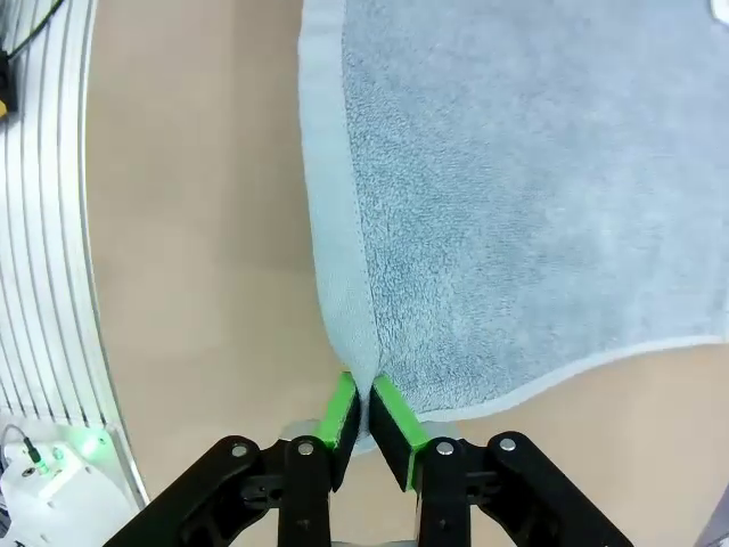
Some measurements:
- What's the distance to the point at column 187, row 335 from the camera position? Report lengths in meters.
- 0.229 meters
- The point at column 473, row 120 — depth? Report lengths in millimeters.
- 198 millimeters
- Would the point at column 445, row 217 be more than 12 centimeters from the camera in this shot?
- yep
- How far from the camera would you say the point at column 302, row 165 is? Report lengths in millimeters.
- 209 millimeters
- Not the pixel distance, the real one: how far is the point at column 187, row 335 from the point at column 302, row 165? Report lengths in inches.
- 4.7 inches
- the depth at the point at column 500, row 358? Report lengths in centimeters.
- 22.4 centimeters
